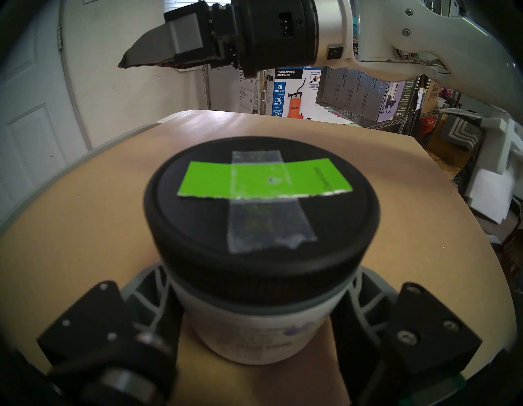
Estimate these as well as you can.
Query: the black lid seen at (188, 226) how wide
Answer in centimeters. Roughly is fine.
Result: 7 cm
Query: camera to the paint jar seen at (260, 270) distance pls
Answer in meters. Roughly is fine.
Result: 0.04 m
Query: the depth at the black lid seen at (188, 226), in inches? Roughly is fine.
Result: 2 in
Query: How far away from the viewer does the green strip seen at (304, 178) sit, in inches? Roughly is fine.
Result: 3 in
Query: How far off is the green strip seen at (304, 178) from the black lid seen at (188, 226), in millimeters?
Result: 41 mm
